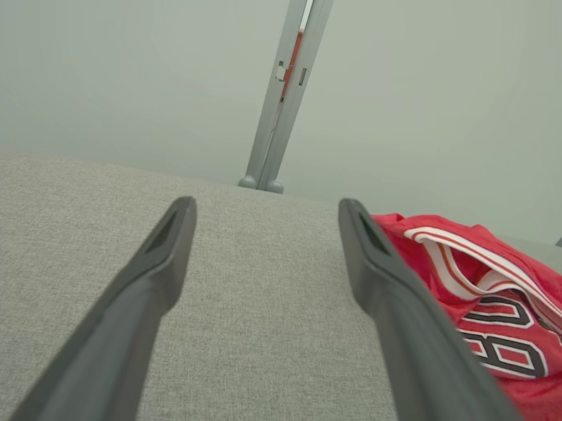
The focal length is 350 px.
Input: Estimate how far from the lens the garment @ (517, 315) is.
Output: 0.255 m
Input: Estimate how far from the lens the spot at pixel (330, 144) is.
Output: 0.785 m
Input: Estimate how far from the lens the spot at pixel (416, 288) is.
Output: 0.077 m
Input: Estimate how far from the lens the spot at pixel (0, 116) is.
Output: 0.618 m
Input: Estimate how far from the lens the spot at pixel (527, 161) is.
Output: 0.915 m
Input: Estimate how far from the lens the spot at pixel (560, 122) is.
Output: 0.870 m
